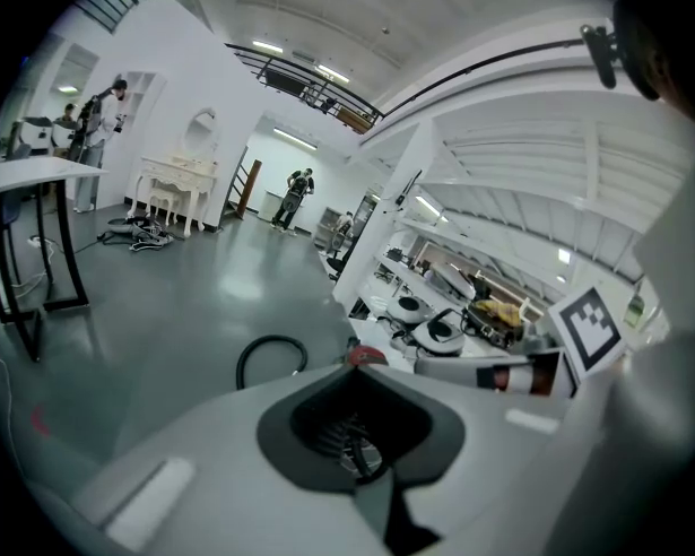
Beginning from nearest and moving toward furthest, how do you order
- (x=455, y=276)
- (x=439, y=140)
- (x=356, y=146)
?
(x=455, y=276)
(x=439, y=140)
(x=356, y=146)

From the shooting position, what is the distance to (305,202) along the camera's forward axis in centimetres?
465.5

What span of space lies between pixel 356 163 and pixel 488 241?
4.544m

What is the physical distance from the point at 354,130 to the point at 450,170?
251.5 cm

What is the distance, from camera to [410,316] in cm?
124.9

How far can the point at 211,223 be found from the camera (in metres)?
1.991

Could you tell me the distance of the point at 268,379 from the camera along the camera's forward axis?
31.32 inches

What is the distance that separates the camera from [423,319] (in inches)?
49.79

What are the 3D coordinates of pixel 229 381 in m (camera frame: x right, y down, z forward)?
(-0.586, 0.513, 0.672)

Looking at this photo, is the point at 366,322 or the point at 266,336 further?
the point at 366,322

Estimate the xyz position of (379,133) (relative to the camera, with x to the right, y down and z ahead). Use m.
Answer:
(0.564, -2.634, 2.531)

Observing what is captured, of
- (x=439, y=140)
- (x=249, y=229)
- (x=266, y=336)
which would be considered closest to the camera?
(x=266, y=336)

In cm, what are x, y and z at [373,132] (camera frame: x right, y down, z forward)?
(48.2, -277.8, 265.0)

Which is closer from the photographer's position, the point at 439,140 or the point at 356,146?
the point at 439,140

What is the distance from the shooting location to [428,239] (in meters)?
1.861

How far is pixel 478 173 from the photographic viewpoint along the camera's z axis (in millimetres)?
2031

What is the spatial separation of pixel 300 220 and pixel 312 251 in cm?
181.5

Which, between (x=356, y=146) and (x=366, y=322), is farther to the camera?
(x=356, y=146)

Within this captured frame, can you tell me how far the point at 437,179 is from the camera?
1.215m

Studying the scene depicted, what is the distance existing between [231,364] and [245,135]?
2.620 metres

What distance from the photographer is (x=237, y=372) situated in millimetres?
727

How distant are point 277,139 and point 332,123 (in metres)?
1.686

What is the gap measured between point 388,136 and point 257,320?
9.871ft
